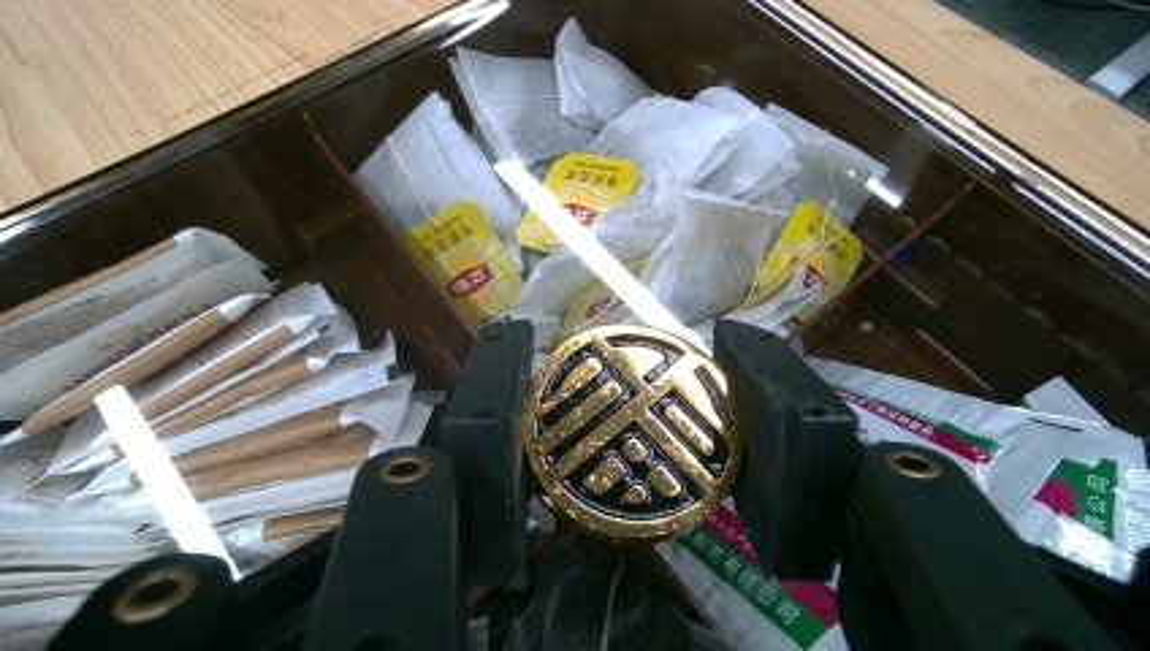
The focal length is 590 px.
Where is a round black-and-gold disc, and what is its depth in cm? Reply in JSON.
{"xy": [633, 443], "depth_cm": 8.1}
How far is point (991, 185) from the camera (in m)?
0.147
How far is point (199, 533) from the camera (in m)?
0.110
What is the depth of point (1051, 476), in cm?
13.0
